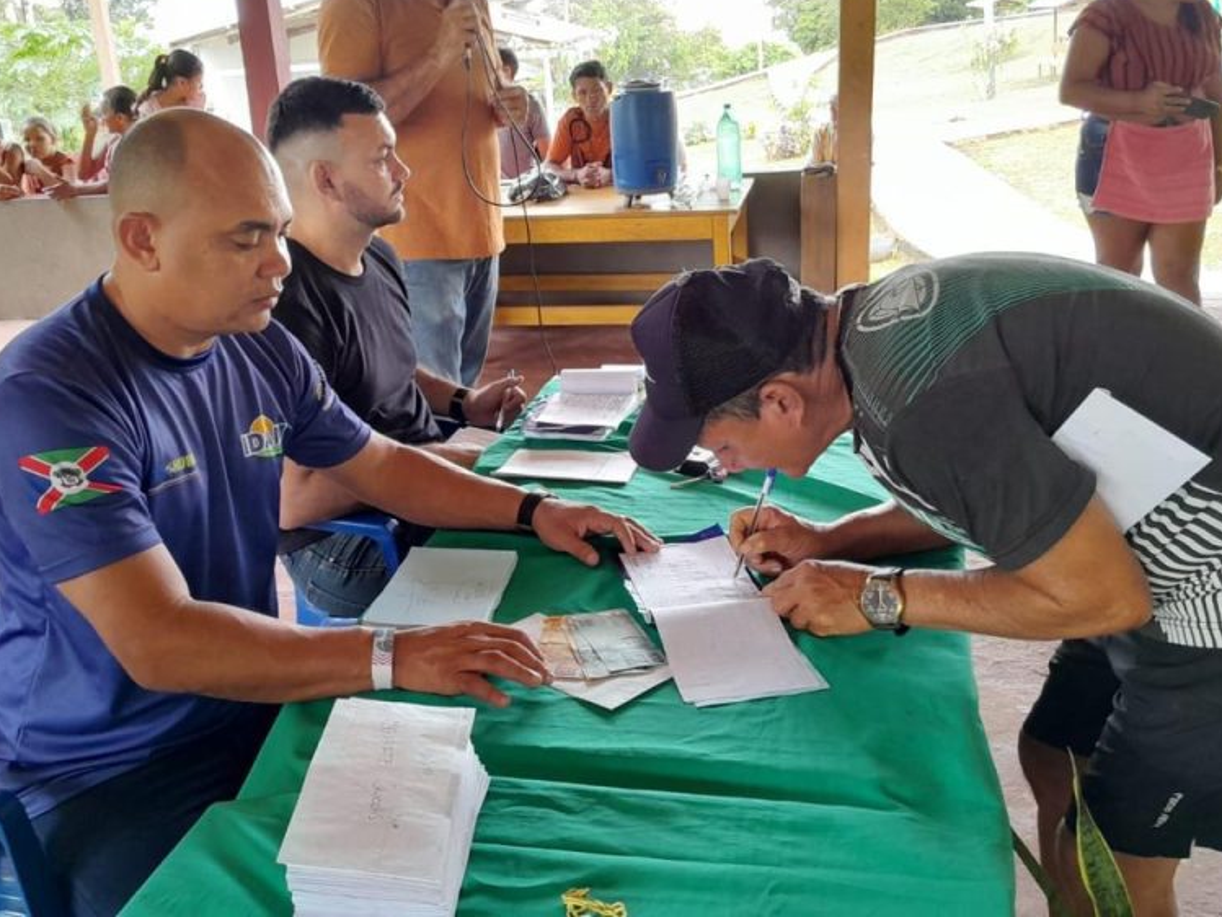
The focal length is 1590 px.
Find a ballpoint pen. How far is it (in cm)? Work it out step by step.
Location: (756, 514)
Edge pixels: (731, 576), (774, 467)
Span in the image = sqrt((774 - 731)^2 + (576 - 467)^2) = 117 px
Actual span: about 14.0 cm
Distance = focal length * actual span / span in the image = 1590 * 14.0 / 117 = 190.3 cm
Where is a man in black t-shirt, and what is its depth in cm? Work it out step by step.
Location: (354, 318)
Edge pixels: (340, 84), (374, 594)
Span in the image = sqrt((374 - 340)^2 + (594 - 84)^2) = 511 px
Actual span: about 77.1 cm
Distance = focal length * actual span / span in the image = 1590 * 77.1 / 511 = 239.9 cm
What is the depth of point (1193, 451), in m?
1.540
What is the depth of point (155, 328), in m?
1.839
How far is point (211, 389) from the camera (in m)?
1.903
